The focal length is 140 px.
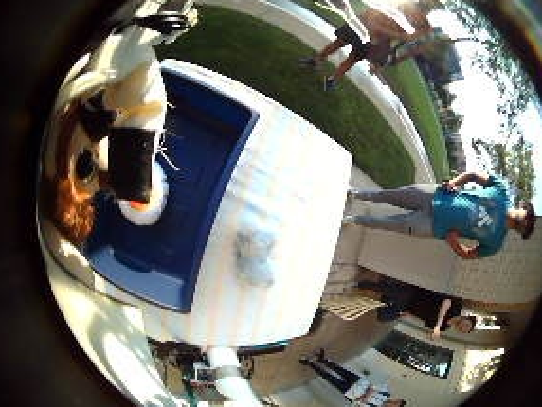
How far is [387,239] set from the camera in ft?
4.295

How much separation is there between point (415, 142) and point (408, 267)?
143.31 inches

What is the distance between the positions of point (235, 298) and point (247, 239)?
7.56 inches

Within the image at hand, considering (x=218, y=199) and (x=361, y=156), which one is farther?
(x=361, y=156)

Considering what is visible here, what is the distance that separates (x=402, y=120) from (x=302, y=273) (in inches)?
161.58

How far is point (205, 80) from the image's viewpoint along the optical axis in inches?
10.90

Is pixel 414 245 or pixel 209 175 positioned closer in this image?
pixel 209 175

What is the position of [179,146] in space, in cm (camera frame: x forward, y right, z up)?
(26.8, -20.0, 11.6)

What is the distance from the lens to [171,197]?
10.62 inches

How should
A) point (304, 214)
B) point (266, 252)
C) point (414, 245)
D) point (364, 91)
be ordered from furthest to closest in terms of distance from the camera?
point (364, 91) → point (414, 245) → point (304, 214) → point (266, 252)

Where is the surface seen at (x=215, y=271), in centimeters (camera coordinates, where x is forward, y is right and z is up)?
(31.1, -13.3, -15.7)

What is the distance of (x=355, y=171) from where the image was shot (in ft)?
4.944

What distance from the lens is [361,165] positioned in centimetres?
154.6

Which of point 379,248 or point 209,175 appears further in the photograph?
point 379,248

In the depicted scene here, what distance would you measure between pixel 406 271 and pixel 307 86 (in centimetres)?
226.1

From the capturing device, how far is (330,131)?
1341 millimetres

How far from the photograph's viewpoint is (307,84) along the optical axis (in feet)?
3.943

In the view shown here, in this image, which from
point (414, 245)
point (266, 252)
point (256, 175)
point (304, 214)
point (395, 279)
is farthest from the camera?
point (395, 279)

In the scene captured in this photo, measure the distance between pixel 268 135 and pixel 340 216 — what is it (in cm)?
34.8

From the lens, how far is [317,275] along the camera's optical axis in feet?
1.394

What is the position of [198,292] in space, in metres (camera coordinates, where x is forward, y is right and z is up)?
(0.294, -0.180, -0.211)

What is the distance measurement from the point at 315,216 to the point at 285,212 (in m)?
0.103

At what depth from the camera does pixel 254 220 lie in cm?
34.4
